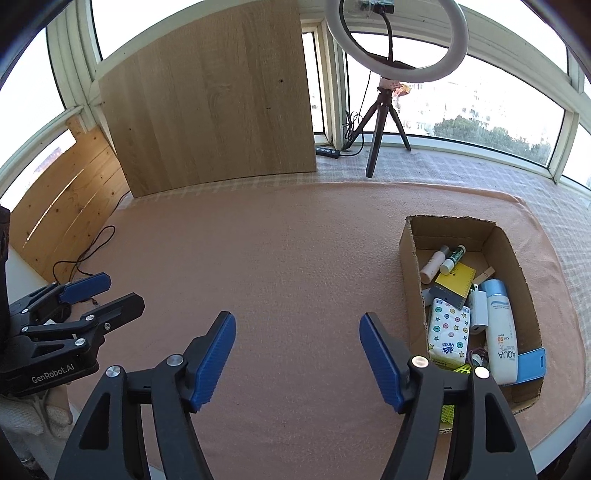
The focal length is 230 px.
From where the picture was taken, the open brown cardboard box near [410, 295] is about 24.4 centimeters away.
From where the picture was taken, the spot at [318, 155] is about 51.9 centimeters away.
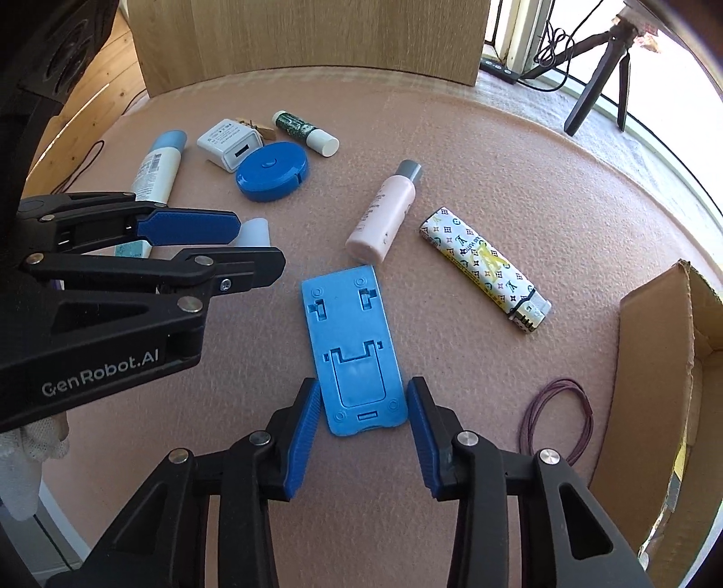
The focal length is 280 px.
From where the picture was taken, the flat blue phone stand near [354, 343] is about 12.3 centimeters away.
From where the picture was taken, the cap near [253, 231] is about 14.6 centimeters away.
